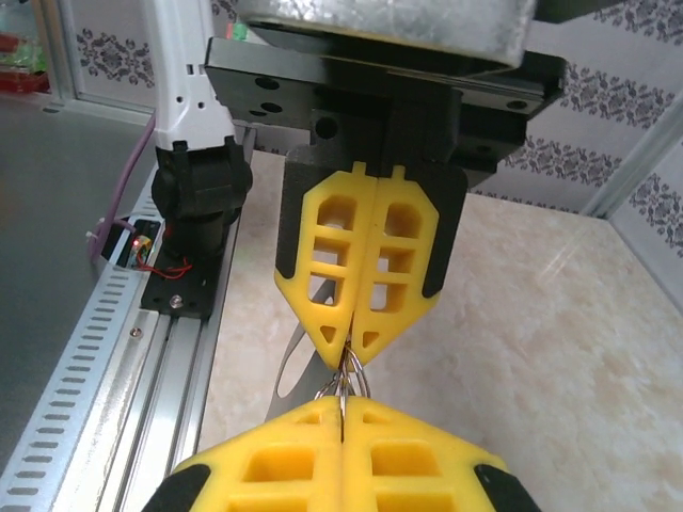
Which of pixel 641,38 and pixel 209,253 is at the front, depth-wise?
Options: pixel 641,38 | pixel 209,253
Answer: pixel 209,253
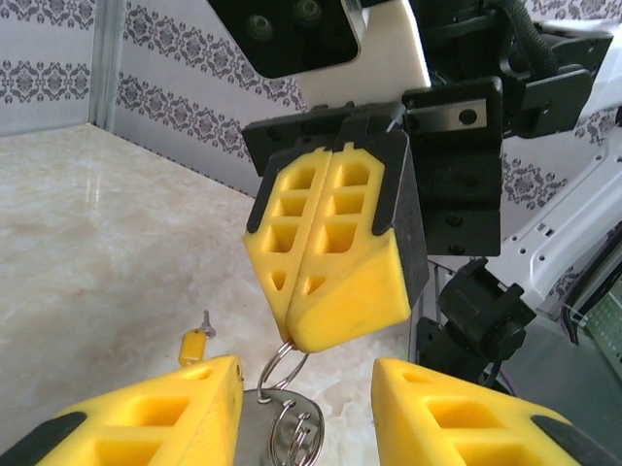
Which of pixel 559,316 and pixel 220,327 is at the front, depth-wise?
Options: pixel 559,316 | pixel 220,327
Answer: pixel 220,327
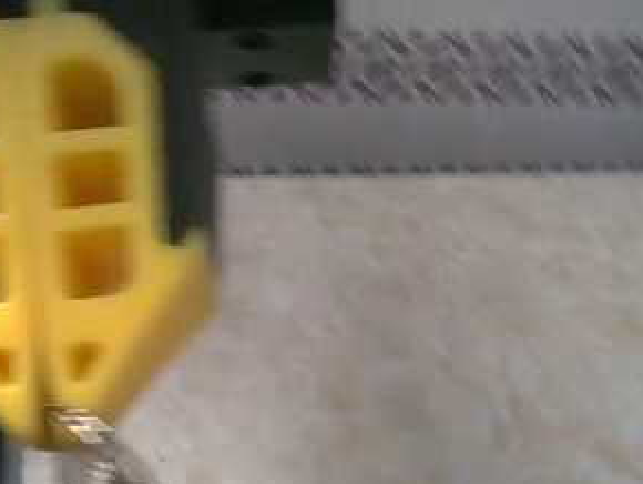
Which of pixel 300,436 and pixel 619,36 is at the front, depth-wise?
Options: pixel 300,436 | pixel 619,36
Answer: pixel 300,436
